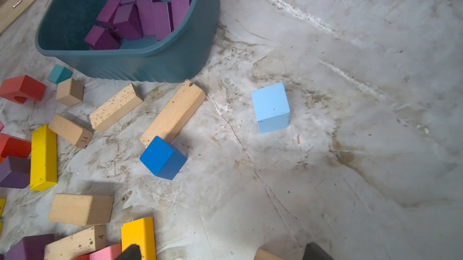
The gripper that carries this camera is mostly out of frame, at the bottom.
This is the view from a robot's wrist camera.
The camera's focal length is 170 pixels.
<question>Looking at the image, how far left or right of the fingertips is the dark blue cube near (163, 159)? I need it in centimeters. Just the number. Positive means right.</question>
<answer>-6.0</answer>
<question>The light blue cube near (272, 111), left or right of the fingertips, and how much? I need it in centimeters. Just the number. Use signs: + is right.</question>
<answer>4.2</answer>
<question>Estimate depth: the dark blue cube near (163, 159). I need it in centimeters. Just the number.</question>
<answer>17.1</answer>
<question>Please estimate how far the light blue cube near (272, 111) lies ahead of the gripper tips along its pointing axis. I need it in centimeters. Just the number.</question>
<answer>9.0</answer>
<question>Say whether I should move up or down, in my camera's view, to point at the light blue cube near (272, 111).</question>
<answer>up</answer>
